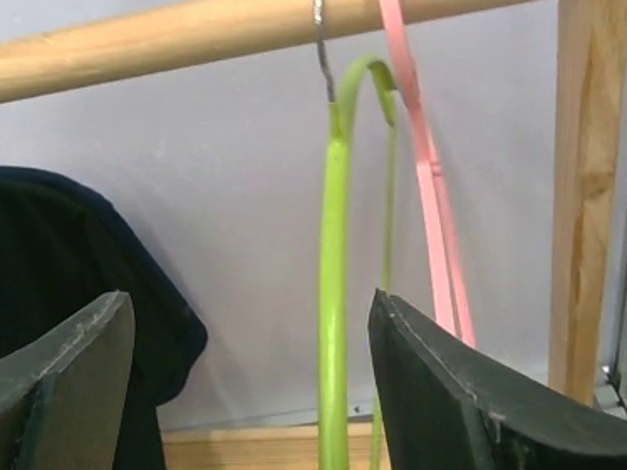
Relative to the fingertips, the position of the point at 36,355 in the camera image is lower.
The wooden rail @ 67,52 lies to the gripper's left.
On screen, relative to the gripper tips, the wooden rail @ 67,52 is higher.
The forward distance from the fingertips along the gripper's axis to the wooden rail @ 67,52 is 16.5 cm.
